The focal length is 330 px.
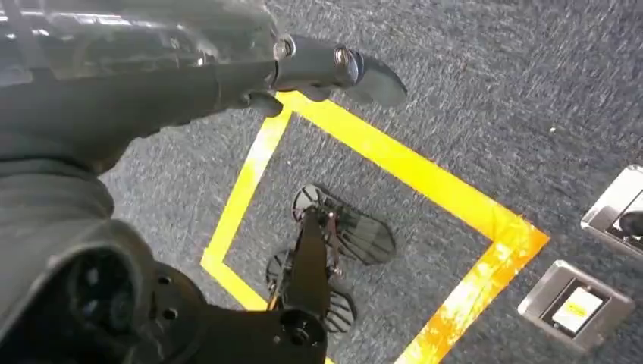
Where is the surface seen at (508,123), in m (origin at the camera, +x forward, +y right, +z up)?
(0.489, 0.275, 0.091)

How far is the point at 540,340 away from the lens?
19.75 inches

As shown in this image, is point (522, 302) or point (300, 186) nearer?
point (522, 302)

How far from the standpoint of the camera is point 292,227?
2.262ft

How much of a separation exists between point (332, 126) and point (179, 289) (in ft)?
1.477

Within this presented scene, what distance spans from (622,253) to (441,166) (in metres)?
0.272

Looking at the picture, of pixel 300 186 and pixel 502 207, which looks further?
pixel 300 186

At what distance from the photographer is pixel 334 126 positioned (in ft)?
2.023

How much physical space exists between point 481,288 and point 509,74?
0.340 metres

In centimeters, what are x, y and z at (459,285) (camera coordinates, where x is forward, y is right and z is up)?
(54.6, 22.4, -17.3)

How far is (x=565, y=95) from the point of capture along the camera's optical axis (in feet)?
1.497

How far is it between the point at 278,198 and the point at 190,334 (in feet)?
1.648

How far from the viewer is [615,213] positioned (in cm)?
44.6

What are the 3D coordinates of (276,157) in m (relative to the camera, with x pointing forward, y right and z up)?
(0.687, -0.107, 0.055)

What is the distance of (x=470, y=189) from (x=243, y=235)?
1.642 feet

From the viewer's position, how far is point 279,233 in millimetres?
708

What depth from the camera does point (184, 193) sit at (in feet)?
2.725

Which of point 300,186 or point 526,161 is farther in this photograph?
point 300,186

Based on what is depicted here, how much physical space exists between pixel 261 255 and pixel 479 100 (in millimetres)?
539

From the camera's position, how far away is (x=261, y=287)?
0.754 metres

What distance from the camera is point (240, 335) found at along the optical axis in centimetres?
25.5
